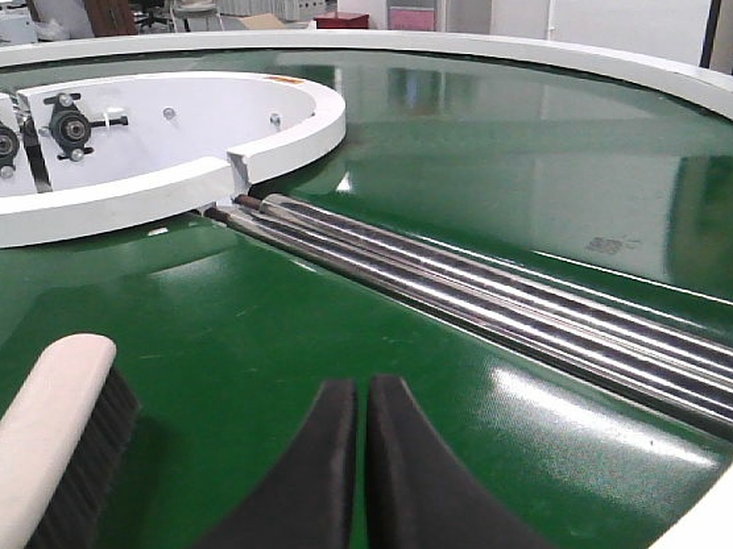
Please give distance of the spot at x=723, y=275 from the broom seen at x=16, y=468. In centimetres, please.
Looks like 46.2 centimetres.

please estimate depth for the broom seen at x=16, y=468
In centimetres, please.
About 25.2 centimetres.

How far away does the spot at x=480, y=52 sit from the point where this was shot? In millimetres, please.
Around 1320 millimetres.

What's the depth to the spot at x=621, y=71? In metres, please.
1.062 metres from the camera.

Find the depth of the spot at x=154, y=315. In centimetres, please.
The depth is 46.1 centimetres.

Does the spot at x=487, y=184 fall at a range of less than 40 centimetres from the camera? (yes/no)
No.

